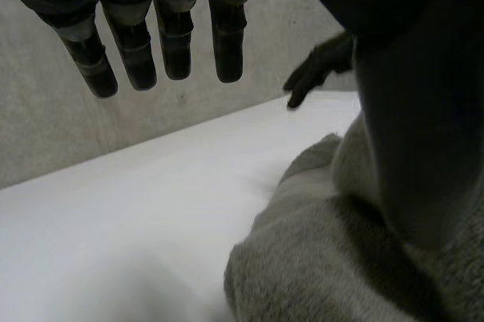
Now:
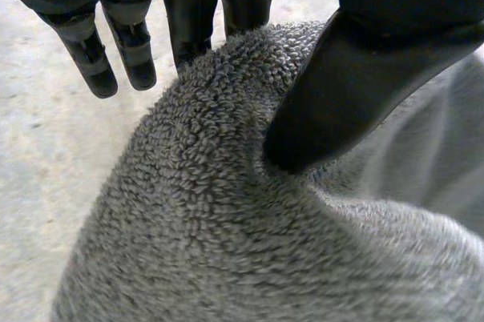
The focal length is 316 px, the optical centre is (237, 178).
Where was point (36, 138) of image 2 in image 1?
out of view
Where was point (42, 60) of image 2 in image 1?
out of view
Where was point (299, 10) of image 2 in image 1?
out of view
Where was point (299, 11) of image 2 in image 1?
out of view
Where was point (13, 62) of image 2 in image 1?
out of view
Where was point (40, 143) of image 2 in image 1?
out of view
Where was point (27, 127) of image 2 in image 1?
out of view
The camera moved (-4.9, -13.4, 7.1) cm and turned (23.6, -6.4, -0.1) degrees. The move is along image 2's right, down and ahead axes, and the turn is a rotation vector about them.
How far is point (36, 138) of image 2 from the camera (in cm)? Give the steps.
In image 1: out of view, so can't triangulate
Estimated depth ≈ 55.0 cm
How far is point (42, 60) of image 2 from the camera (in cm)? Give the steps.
In image 1: out of view, so can't triangulate
Estimated depth ≈ 56.8 cm
